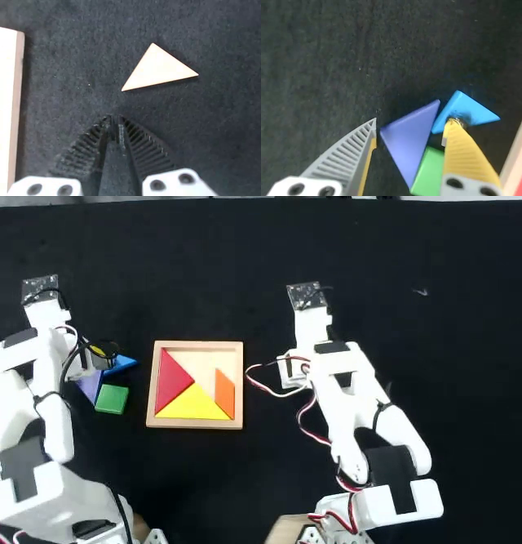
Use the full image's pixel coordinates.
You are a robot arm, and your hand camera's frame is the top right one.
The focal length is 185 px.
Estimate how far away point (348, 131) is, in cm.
13.4
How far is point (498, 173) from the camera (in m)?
0.141
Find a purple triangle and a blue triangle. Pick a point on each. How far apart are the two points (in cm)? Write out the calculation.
Purple triangle: at (410, 138), depth ≈ 12.4 cm
Blue triangle: at (467, 112), depth ≈ 12.5 cm
Difference across the image ≈ 4.2 cm
Depth difference = 12.5 − 12.4 = 0.1 cm
Total distance = √(difference across the image² + depth difference²) = √(4.2² + 0.1²) = 4.2 cm
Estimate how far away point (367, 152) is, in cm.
10.2
